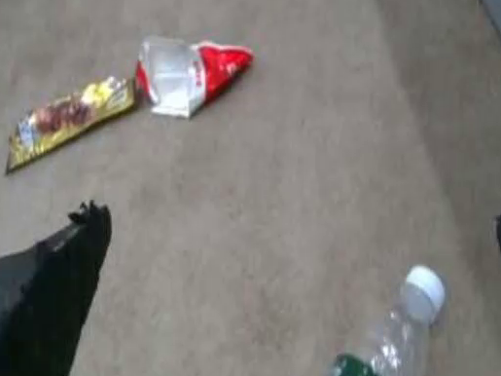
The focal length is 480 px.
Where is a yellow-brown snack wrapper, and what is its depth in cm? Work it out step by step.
Position in the image: (63, 119)
Edge pixels: (8, 148), (132, 84)
Apparent span = sqrt((132 - 8)**2 + (148 - 84)**2) = 140 px
Real span ~ 19.4 cm
Distance = focal length * real span / apparent span = 480 * 19.4 / 140 = 66.5 cm
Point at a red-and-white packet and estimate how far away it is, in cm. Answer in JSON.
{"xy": [180, 75], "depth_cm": 63.5}
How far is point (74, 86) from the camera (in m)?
0.757
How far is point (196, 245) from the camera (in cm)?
51.1
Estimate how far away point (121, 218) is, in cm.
56.4
